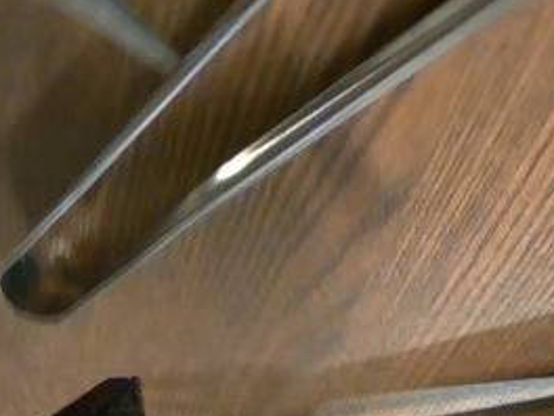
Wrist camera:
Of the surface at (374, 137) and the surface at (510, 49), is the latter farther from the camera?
No.
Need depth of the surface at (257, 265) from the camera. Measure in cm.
18.3 centimetres.
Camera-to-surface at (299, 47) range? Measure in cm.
14.4 centimetres.
